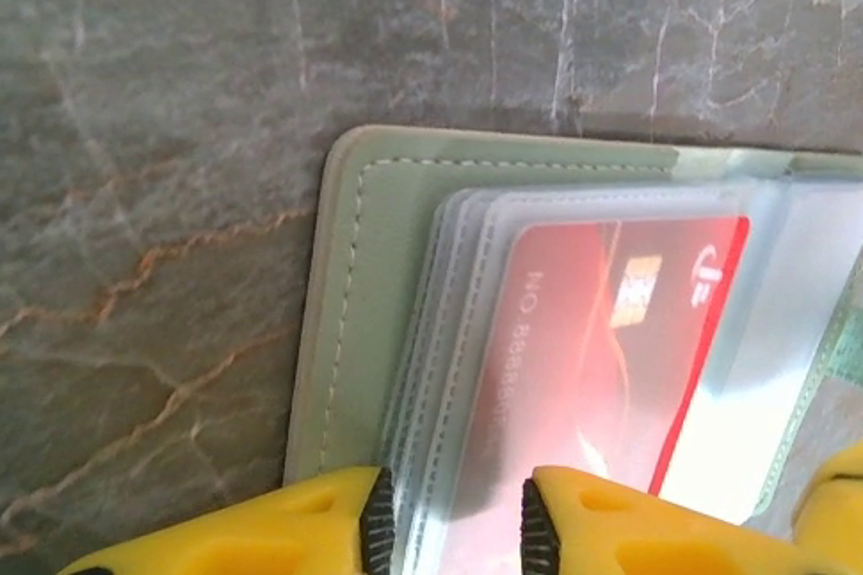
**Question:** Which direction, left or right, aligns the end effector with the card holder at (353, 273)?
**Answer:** Left.

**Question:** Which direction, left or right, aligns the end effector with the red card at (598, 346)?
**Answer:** Right.

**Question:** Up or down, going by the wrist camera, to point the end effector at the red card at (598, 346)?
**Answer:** Up.

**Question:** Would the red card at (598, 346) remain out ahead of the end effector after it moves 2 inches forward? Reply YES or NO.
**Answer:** NO.

